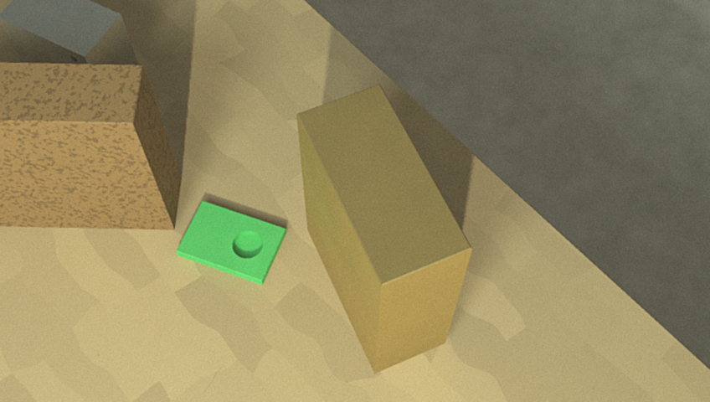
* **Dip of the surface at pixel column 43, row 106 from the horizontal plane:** 0 deg
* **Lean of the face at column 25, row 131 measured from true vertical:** 0 deg
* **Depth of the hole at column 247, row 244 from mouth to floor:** 0.3 in
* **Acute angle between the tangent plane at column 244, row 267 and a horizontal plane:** 0 deg
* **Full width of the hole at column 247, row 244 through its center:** 0.9 in
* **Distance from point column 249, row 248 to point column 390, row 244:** 8.0 in
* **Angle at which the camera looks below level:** 61 deg
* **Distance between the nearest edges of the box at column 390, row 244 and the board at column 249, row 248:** 0.7 in
